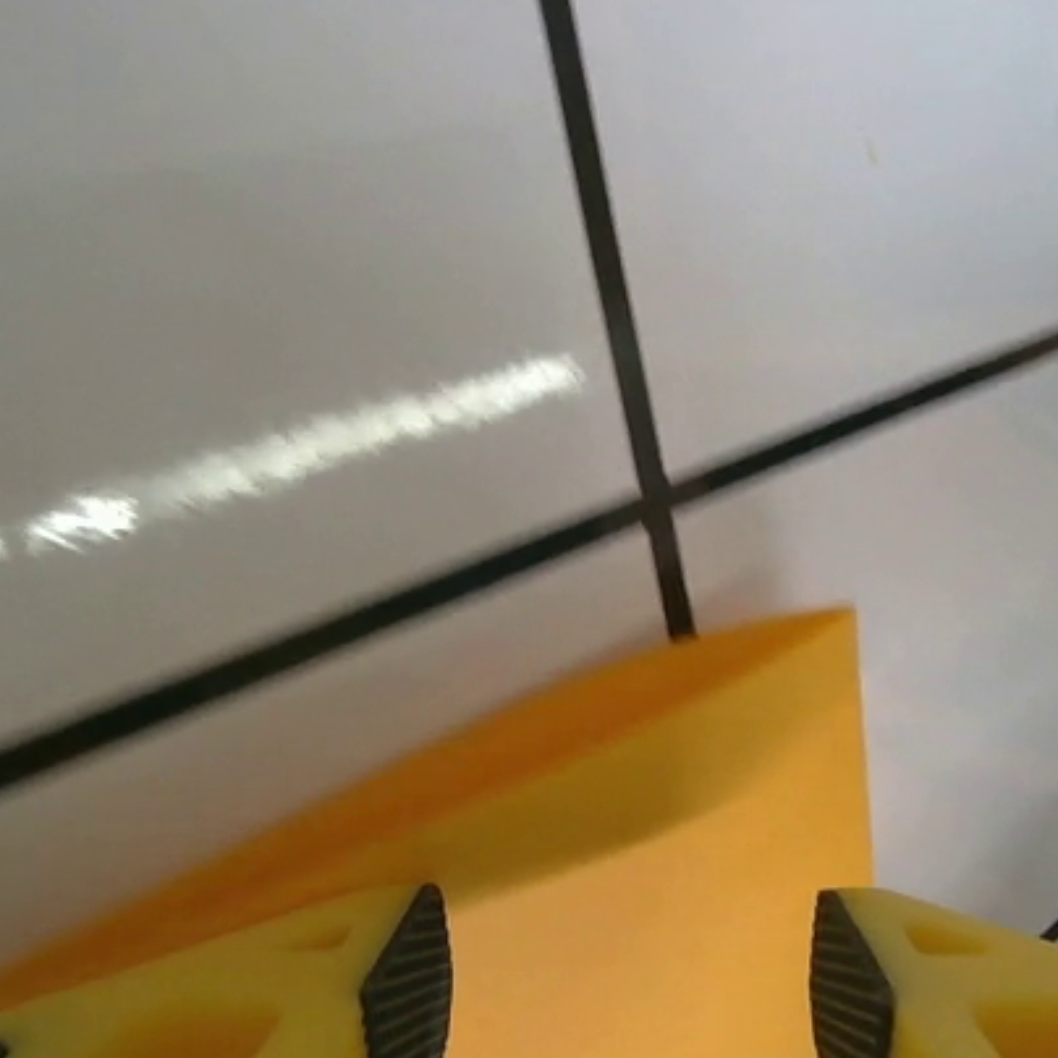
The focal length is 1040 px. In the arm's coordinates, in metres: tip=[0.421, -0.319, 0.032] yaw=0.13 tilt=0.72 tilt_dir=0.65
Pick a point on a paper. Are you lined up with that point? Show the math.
Paper: pixel (674, 760)
Where the gripper would land if lowered vertically: (542, 876)
Error right in the image ≈ 0.016 m
Error up in the image ≈ 0.009 m
Image right, in the arm's axes = (cos(yaw), sin(yaw)) = (cos(0.13), sin(0.13)) = (0.992, 0.130)
Image up, in the arm's axes = (-sin(yaw), cos(yaw)) = (-0.130, 0.992)
Move = error right × image right + error up × image up = 0.016 × (0.992, 0.130) + 0.009 × (-0.130, 0.992) = (0.015, 0.011) m
Target = tip + move = (0.421, -0.319) + (0.015, 0.011) = (0.436, -0.308) m
Distance to move = √(0.015² + 0.011²) = 0.019 m
Lined up (within 0.02 m)? 0.019 < 0.02, so yes
